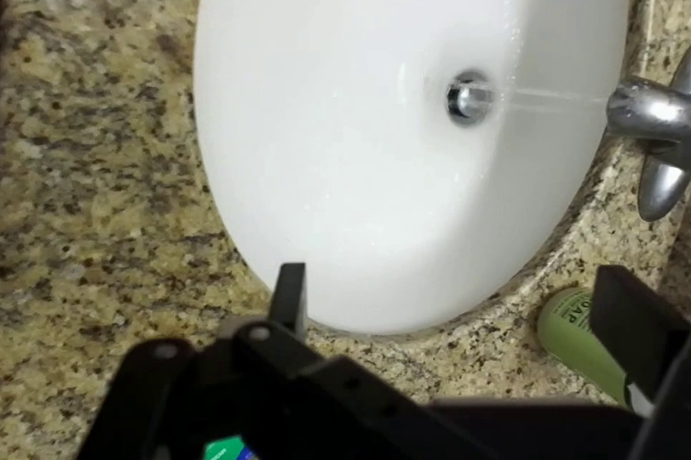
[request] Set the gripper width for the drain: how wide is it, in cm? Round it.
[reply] ~6 centimeters.
